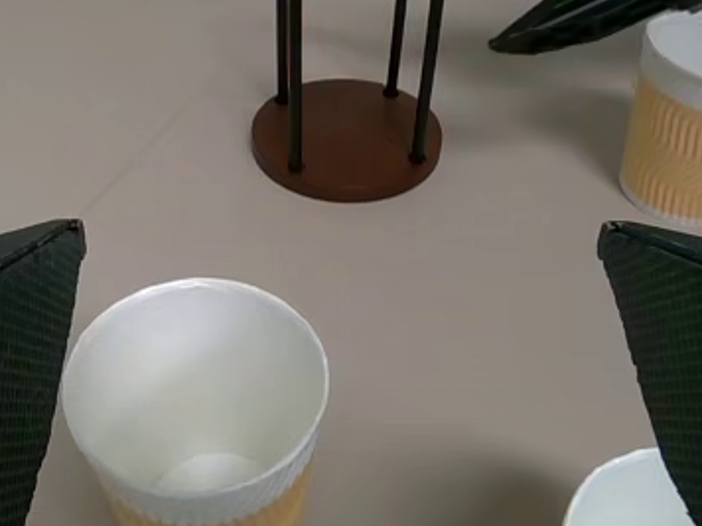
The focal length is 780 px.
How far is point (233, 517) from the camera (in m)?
0.194
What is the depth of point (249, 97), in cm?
45.2
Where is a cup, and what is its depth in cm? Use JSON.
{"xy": [192, 394], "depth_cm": 24.6}
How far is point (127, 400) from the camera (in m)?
0.230
